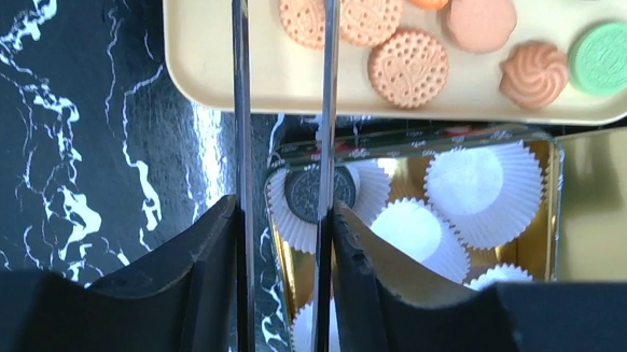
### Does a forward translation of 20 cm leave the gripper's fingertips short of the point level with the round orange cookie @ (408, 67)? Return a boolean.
False

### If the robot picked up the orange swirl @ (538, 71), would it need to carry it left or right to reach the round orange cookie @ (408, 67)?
left

